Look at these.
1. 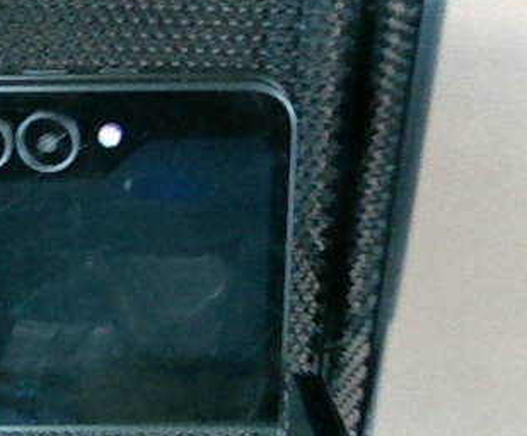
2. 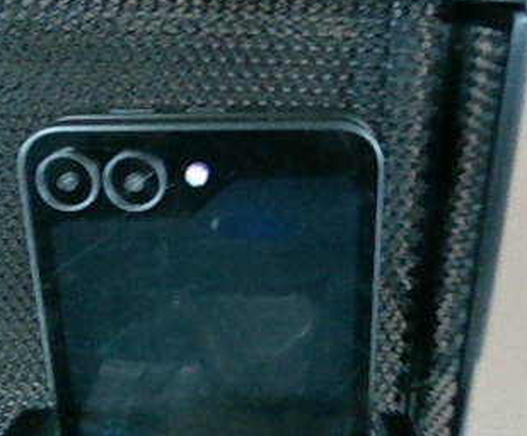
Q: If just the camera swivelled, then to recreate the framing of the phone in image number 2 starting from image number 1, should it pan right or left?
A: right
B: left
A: B
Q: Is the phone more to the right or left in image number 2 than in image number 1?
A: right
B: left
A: A
